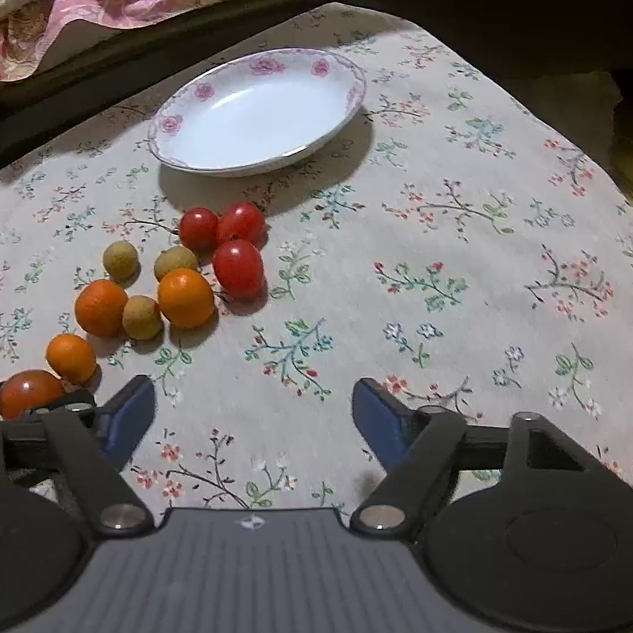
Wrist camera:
Query: After turning the image a quarter turn counterclockwise, would the tan fruit at column 140, row 316 sit below or above the cherry tomato at column 239, row 265?
Result: below
Query: A gripper sweeps horizontally across the image from the right edge to the left edge. Which does it pass first, the cherry tomato at column 239, row 265 or the tan fruit at column 140, row 316?
Result: the cherry tomato
